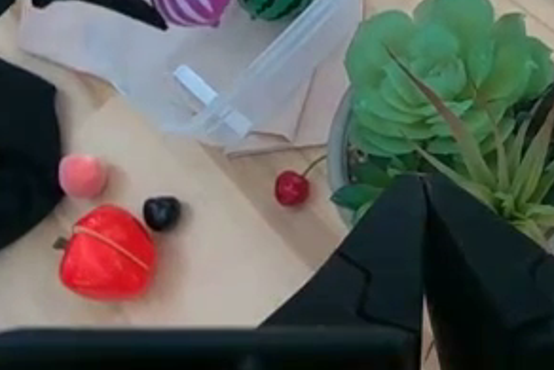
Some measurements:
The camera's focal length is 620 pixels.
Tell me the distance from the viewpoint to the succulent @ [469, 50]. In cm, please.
28.3
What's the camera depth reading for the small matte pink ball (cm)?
43.1
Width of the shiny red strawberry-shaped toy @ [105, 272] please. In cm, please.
5.5
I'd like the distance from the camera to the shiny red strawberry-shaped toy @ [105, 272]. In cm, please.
38.0
